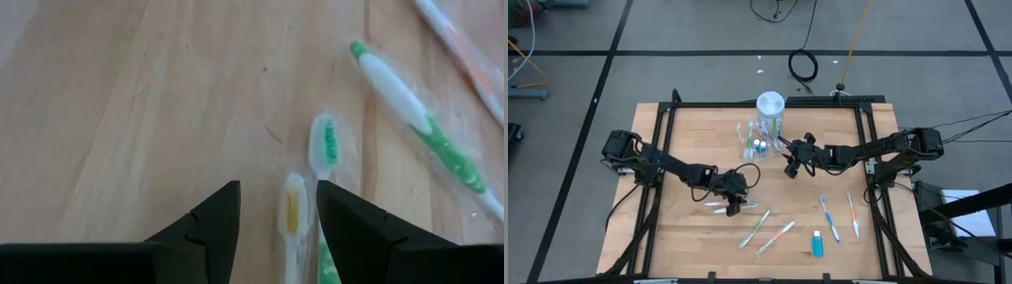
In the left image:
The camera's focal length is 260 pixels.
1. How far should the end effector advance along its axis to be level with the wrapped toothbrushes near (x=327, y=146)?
The forward offset of the wrapped toothbrushes near (x=327, y=146) from the gripper's fingertips along the gripper's axis is 3.7 cm.
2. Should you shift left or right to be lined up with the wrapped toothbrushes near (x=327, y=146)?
The lateral correction needed for the wrapped toothbrushes near (x=327, y=146) is to the right.
